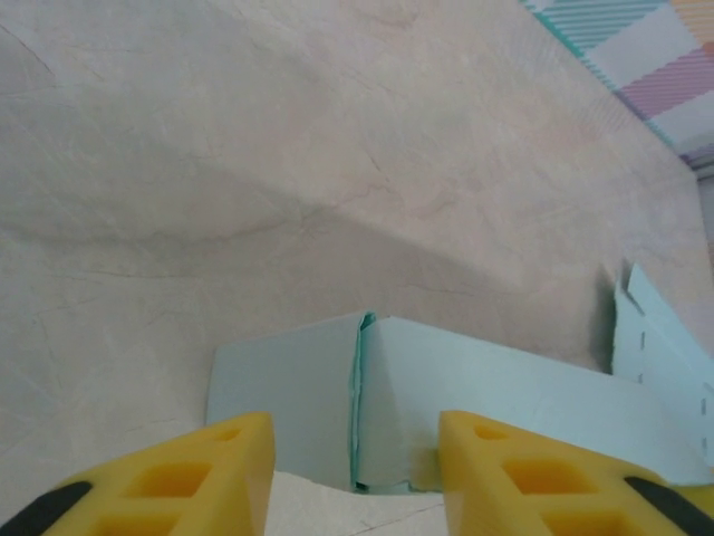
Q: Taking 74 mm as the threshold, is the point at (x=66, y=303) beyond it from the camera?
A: yes
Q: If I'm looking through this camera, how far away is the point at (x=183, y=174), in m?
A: 0.191
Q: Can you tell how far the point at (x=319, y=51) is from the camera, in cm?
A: 25.4
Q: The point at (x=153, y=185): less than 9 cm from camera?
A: no
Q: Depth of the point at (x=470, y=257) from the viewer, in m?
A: 0.295
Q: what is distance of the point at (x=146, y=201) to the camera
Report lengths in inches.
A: 7.1
